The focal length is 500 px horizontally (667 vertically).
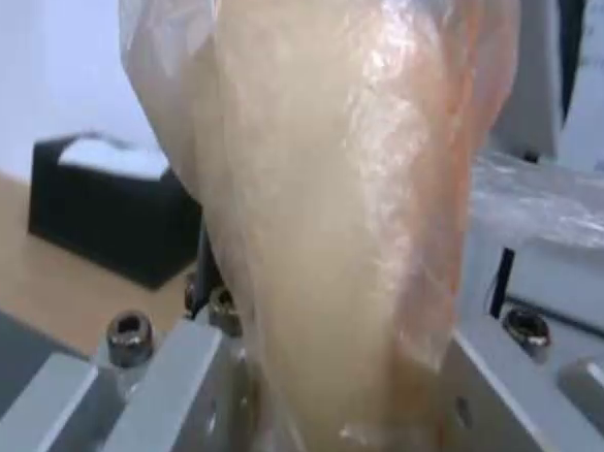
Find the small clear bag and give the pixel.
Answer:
(329, 159)

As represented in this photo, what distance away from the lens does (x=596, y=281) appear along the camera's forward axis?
9.260 feet

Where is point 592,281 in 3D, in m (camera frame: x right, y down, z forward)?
(1.516, 0.214, 2.826)

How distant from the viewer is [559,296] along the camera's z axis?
288.5cm

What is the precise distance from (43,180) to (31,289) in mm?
137

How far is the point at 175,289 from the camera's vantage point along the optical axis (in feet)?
2.038

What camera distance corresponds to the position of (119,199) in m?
0.592

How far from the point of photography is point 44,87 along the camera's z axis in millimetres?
759

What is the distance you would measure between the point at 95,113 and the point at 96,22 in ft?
0.339

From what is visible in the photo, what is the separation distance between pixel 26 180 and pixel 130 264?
0.321m

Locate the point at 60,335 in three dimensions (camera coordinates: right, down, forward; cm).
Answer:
(-24.1, 8.3, 48.0)

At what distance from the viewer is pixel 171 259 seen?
2.060 feet

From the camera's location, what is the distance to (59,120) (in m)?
0.762

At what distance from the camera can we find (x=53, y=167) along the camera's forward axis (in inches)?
24.11

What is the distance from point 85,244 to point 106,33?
0.833ft
